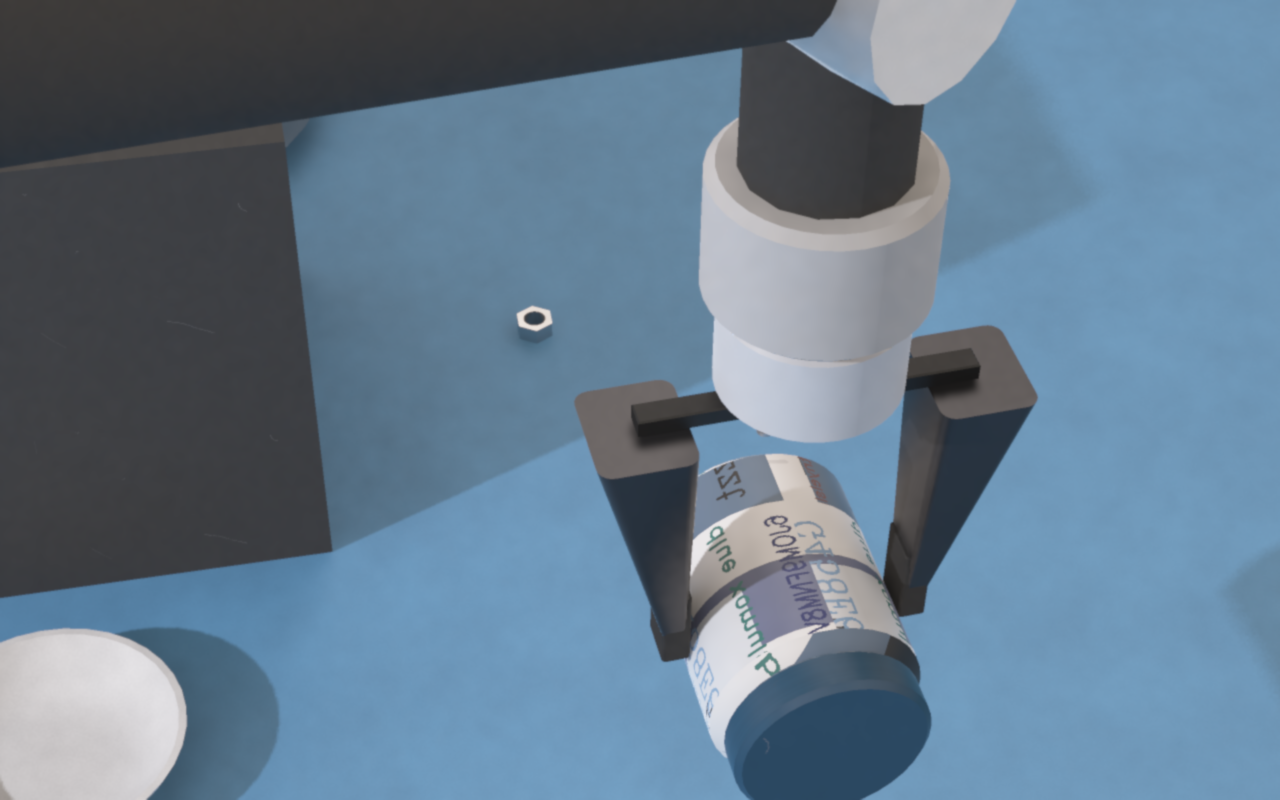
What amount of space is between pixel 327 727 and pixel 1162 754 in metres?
0.336

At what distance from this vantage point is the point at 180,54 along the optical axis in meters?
0.354

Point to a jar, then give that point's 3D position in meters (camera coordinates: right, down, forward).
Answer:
(797,637), at (0.047, 0.071, 0.653)

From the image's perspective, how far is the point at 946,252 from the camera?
1105mm

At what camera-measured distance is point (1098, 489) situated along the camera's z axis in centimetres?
98.2

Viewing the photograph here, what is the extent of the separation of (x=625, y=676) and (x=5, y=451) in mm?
267

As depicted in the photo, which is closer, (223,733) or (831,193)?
(831,193)

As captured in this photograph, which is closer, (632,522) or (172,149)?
(632,522)

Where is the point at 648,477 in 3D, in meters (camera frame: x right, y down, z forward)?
(0.002, 0.022, 0.607)

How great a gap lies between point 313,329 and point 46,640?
234 mm

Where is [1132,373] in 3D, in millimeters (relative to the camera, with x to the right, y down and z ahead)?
(236, -13, 1040)

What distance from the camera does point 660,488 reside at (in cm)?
61.3

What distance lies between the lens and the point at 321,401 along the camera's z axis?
40.01 inches

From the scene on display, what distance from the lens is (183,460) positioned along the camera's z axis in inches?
35.12

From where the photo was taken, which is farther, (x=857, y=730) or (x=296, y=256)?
(x=296, y=256)

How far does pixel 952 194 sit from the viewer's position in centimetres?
114.1

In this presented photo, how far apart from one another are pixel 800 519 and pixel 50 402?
332 mm

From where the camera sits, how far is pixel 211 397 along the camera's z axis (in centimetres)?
87.2
